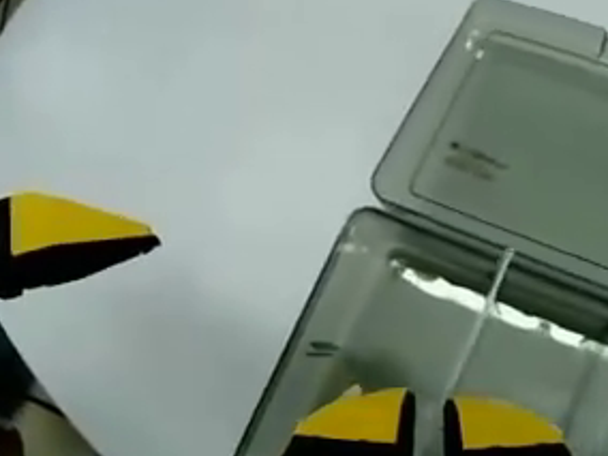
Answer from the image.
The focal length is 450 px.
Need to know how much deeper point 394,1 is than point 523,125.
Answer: about 7.4 cm
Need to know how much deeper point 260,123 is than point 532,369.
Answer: about 8.9 cm
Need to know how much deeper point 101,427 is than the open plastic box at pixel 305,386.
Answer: about 6.6 cm
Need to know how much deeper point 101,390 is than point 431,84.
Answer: about 6.8 cm
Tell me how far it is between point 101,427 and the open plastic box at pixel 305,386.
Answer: about 15.4 cm
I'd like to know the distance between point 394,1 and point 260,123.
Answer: about 10.6 cm
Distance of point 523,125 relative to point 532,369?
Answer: about 10.0 cm
